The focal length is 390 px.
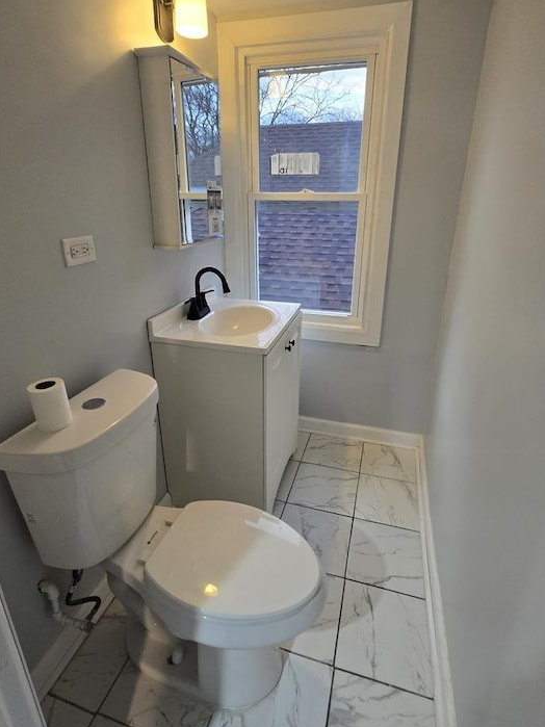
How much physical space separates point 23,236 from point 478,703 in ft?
4.89

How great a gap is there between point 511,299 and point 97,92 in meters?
1.26

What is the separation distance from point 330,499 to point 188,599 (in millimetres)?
1053

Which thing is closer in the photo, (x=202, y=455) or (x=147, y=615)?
(x=147, y=615)

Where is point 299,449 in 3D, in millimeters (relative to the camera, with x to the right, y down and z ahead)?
(146, 476, 2210)

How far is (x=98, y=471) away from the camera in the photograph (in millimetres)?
945

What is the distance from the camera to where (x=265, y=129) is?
1864 mm

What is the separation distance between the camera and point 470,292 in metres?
1.33

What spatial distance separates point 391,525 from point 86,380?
139 cm

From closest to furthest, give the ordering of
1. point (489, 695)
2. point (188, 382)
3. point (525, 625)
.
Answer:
point (525, 625) → point (489, 695) → point (188, 382)

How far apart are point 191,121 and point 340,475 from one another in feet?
5.69

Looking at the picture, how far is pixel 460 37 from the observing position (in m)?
1.46

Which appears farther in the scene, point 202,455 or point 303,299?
point 303,299

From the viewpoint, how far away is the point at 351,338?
6.76ft

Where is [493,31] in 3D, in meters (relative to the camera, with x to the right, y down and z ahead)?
(0.79, -1.20, 1.34)

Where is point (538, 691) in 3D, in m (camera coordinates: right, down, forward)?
(0.40, 0.50, 0.63)

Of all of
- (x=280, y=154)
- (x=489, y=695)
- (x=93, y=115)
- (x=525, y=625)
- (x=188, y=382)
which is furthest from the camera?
(x=280, y=154)

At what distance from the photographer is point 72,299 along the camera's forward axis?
1089 mm

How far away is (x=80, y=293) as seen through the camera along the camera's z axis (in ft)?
3.67

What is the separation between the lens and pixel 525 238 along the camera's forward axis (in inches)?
33.9

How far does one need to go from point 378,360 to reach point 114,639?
1611 mm

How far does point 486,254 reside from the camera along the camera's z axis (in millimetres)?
1177

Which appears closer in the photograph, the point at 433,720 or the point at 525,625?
the point at 525,625
